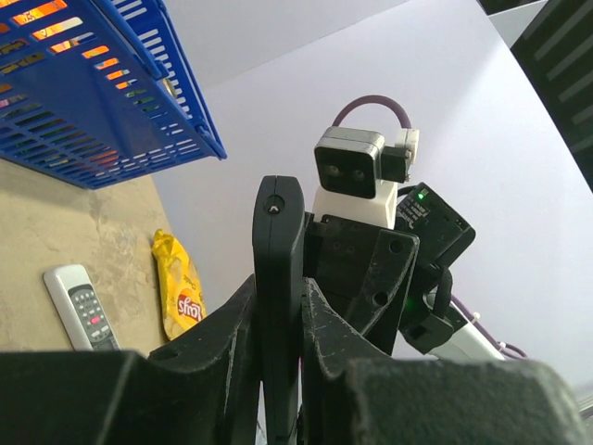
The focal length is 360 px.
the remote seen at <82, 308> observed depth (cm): 38
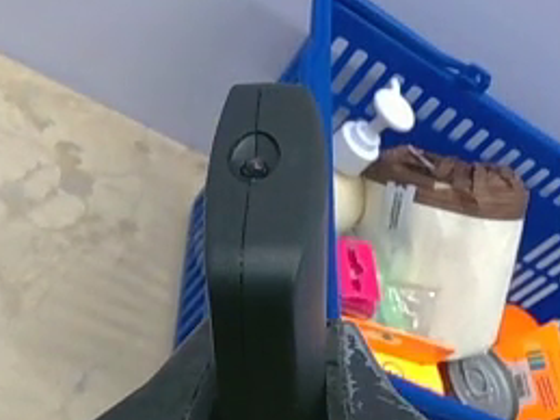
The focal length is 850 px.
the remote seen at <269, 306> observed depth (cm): 9
